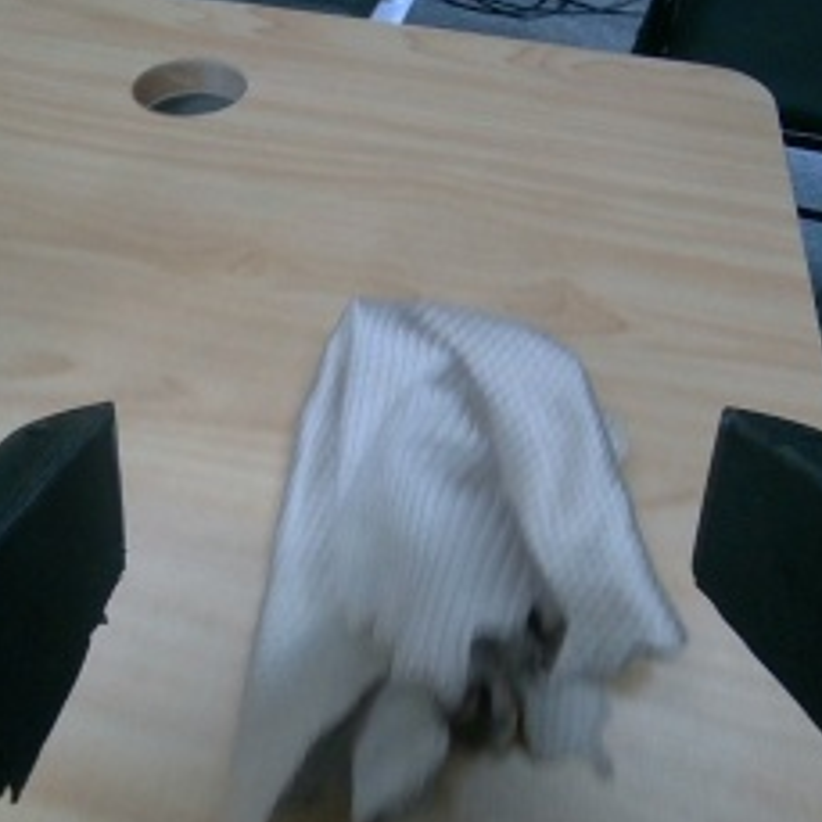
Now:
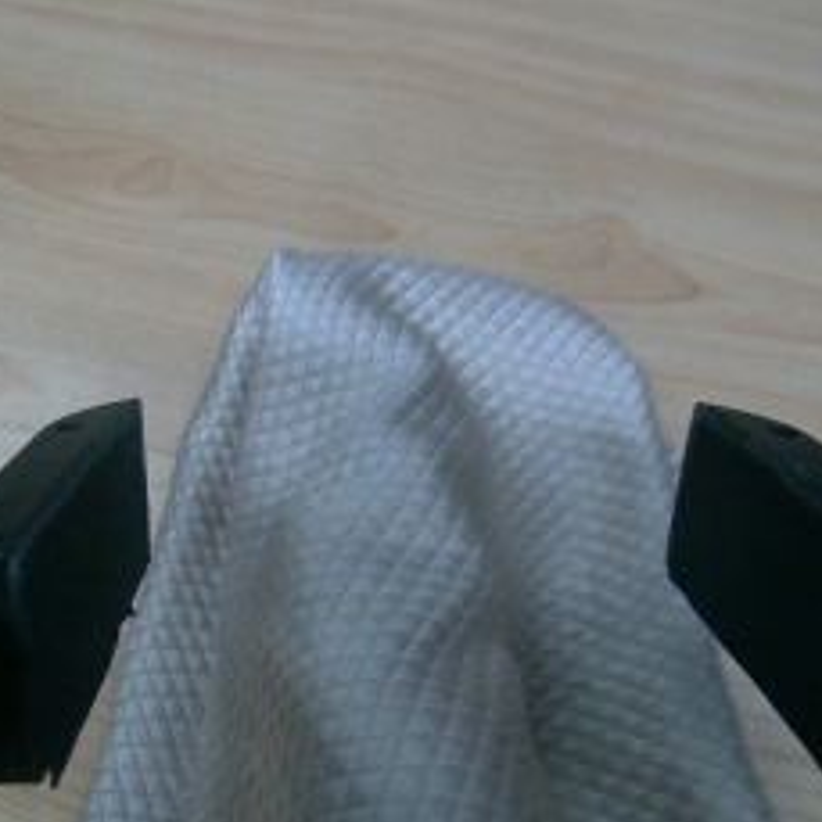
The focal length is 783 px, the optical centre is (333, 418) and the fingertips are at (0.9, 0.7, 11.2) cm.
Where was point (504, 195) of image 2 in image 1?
[491, 269]
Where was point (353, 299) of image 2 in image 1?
[404, 326]
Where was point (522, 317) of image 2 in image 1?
[507, 334]
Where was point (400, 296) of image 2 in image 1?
[432, 323]
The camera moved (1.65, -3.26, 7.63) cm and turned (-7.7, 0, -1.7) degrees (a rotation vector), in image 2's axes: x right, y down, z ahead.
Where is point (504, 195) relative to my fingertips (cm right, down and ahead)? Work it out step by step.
Match in image 1: (491, 269)
Lens distortion: small
Corrected for the turn = (491, 269) rotated by (7.7, 0, 1.7) degrees = (503, 161)
Disparity in y = 161 − 195 = -34 px
Pixels from centre = 161 − 418 = -257 px
Depth = (focal length × move down − pixels from centre × move ahead) ÷ disparity = (783 × (-3.26) − (-257) × 7.63) ÷ (-34) = (-2552.58 − (-1960.91)) ÷ (-34) = -591.67 ÷ (-34) = 17.4 cm
Right of the camera = (x − centre x) × depth ÷ focal length = (504 − 333) × 17.4 ÷ 783 = 3.8 cm
Down from the camera = (y − centre y) × depth ÷ focal length = (195 − 418) × 17.4 ÷ 783 = -5.0 cm
From the fingertips = (right, down, depth) − fingertips = (3.8, -5.0, 17.4) − (0.9, 0.7, 11.2) = (2.9, -5.7, 6.2) cm
Would the fingertips close on that exact spot? no
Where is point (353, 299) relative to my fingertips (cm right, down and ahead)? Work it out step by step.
Match in image 1: (404, 326)
Lens distortion: small
Corrected for the turn = (404, 326) rotated by (7.7, 0, 1.7) degrees = (410, 219)
Disparity in y = 219 − 299 = -80 px
Pixels from centre = 219 − 418 = -199 px
Depth = (focal length × move down − pixels from centre × move ahead) ÷ disparity = (783 × (-3.26) − (-199) × 7.63) ÷ (-80) = (-2552.58 − (-1518.37)) ÷ (-80) = -1034.21 ÷ (-80) = 12.9 cm
Right of the camera = (x − centre x) × depth ÷ focal length = (353 − 333) × 12.9 ÷ 783 = 0.3 cm
Down from the camera = (y − centre y) × depth ÷ focal length = (299 − 418) × 12.9 ÷ 783 = -2.0 cm
From the fingertips = (right, down, depth) − fingertips = (0.3, -2.0, 12.9) − (0.9, 0.7, 11.2) = (-0.6, -2.7, 1.7) cm
Would the fingertips close on that exact spot? no
